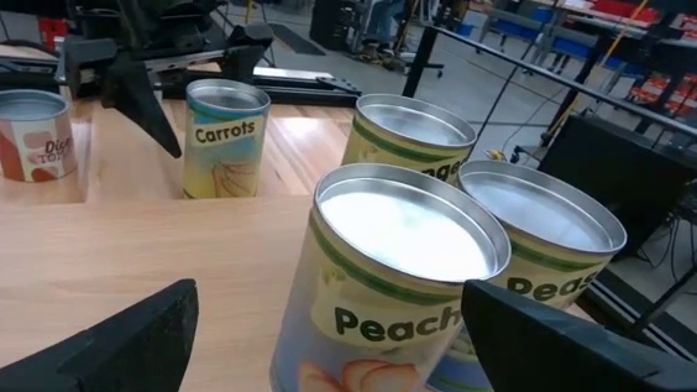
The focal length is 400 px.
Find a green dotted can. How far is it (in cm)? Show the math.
Pixel: (409, 135)
Edge pixels: (352, 126), (472, 148)
Apparent span = √((472 - 352)² + (148 - 126)²) = 122 px
True span ≈ 6.2 cm
Depth = focal length · true span / apparent span = 400 · 6.2 / 122 = 20.3 cm
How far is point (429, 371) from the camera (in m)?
0.140
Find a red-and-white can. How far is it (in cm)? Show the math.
Pixel: (27, 118)
Edge pixels: (22, 91), (34, 180)
Apparent span = √((34 - 22)² + (180 - 91)²) = 90 px
True span ≈ 7.7 cm
Depth = focal length · true span / apparent span = 400 · 7.7 / 90 = 34.2 cm
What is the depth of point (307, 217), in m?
0.307
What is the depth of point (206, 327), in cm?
20.7
